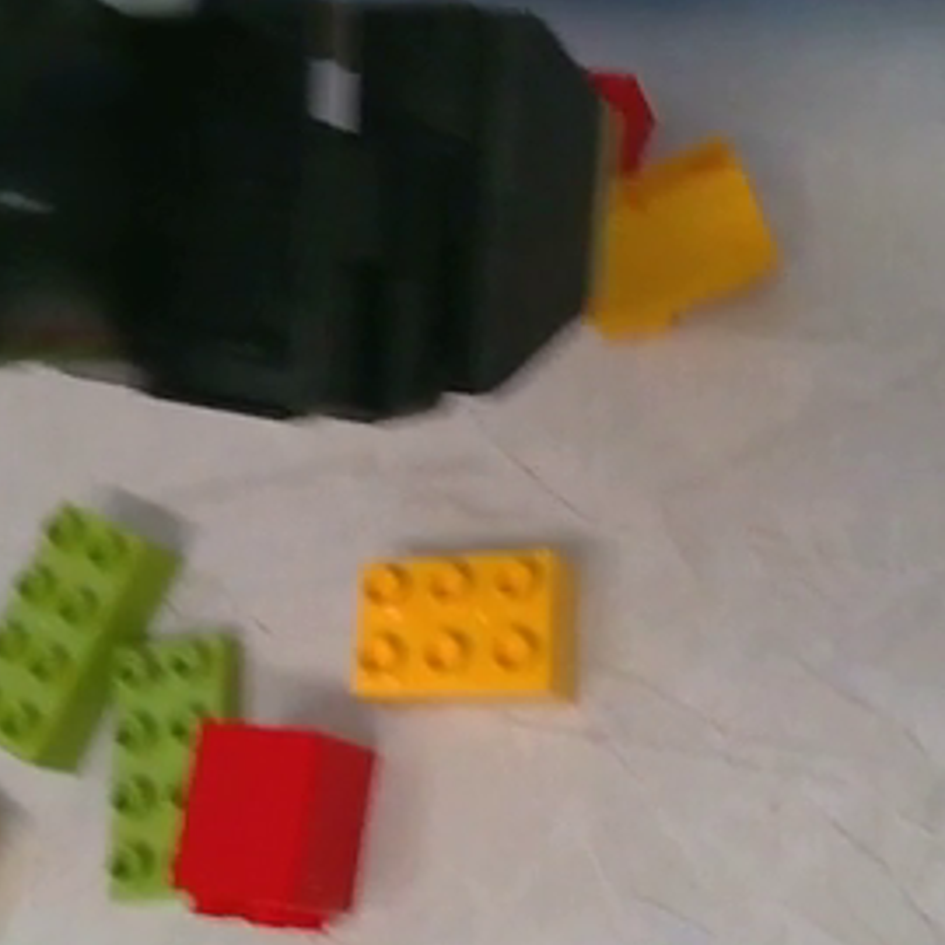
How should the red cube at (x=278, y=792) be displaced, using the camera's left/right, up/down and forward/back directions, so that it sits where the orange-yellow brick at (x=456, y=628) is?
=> 39 mm to the right, 35 mm up, 9 mm forward.
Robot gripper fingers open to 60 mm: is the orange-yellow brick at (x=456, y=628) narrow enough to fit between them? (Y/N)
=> Y.
